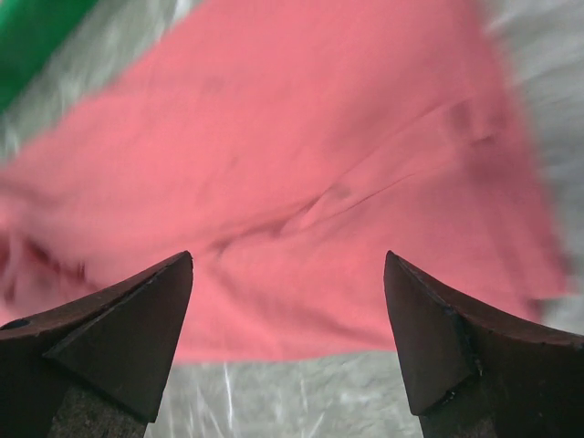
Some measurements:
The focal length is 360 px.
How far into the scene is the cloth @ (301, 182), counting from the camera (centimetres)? 23.5
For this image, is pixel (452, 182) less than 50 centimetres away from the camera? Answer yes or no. Yes
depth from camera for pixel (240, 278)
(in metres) 0.278
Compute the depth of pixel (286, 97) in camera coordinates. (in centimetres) 22.5
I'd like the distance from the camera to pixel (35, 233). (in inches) 15.7
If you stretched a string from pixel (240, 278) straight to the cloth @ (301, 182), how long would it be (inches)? 3.7
